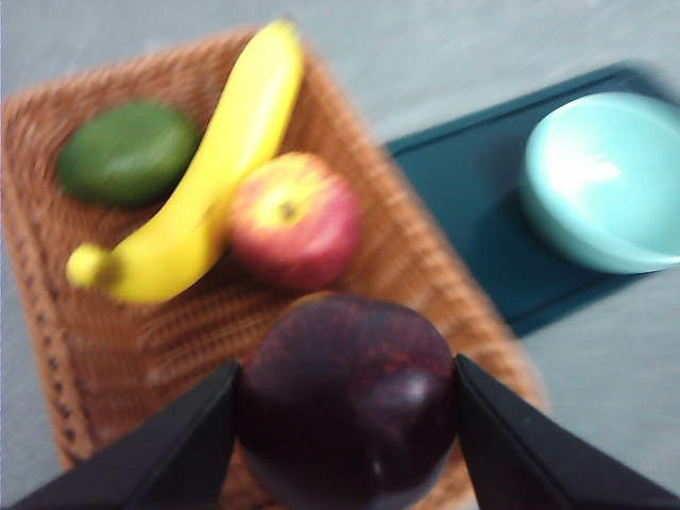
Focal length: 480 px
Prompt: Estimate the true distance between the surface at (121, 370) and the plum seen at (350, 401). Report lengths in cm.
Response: 18

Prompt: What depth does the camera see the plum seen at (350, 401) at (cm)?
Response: 10

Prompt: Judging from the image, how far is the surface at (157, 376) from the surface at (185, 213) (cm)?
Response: 9

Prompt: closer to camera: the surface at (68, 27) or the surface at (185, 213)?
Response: surface at (185, 213)

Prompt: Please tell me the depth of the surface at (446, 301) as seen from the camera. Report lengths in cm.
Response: 25

